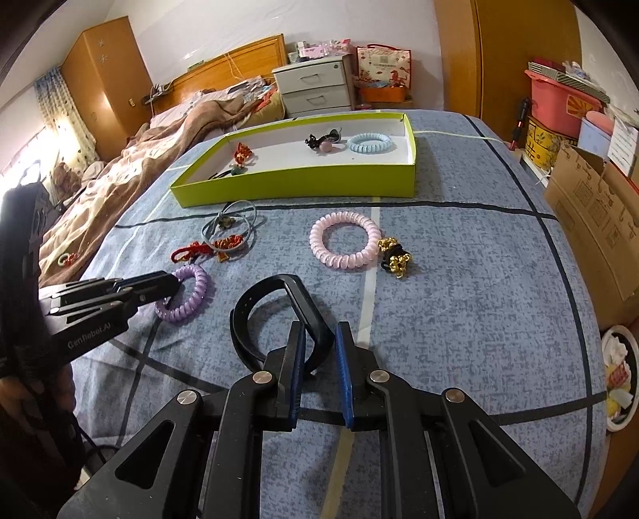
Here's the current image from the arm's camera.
whats closer to the camera point (x=360, y=210) or point (x=173, y=242) point (x=360, y=210)
Please report the distance between the lens and point (x=289, y=466). Use mm. 90 mm
Quick check: how far is point (x=397, y=119) from point (x=462, y=82) (mm)? 1023 mm
camera to point (x=462, y=82) distance pls
Use mm. 751 mm
Need to know if point (x=457, y=178) is further from the camera than point (x=331, y=81). (Y/N) N
Find the distance between point (x=397, y=119) and the camera. Use mm. 260 mm
